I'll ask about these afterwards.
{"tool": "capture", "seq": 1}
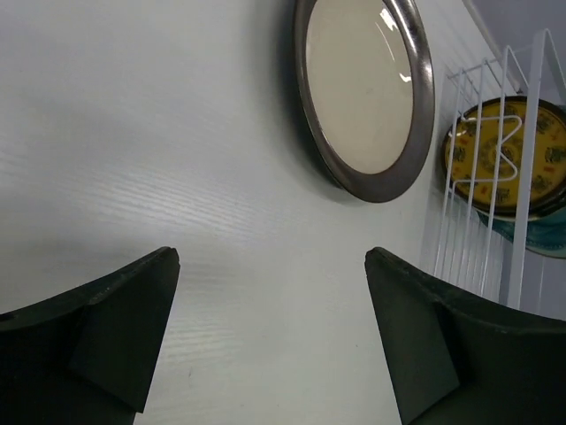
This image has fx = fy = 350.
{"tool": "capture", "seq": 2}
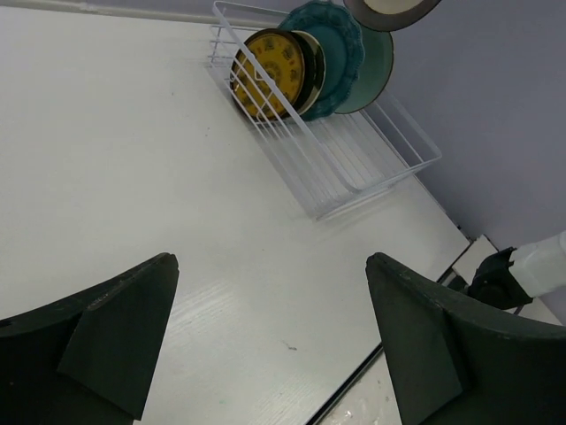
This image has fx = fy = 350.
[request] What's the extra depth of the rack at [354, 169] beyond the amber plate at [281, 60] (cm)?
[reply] Roughly 12.9 cm.
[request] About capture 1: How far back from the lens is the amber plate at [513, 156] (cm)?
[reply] The depth is 42.8 cm.
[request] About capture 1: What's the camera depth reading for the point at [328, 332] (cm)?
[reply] 31.5 cm or so.
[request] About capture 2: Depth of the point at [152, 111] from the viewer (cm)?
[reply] Estimated at 52.1 cm.
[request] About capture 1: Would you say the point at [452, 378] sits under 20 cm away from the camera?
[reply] Yes.
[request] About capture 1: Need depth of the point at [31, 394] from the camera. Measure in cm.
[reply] 6.6 cm from the camera.
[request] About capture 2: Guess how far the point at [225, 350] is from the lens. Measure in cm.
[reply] Roughly 38.3 cm from the viewpoint.
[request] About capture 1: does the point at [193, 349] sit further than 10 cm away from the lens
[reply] Yes.
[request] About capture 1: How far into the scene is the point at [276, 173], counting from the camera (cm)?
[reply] I'd estimate 26.7 cm.
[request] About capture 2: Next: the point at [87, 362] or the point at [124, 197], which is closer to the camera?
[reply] The nearer one is the point at [87, 362].
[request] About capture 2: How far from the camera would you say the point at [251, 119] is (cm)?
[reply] Maybe 60.3 cm.
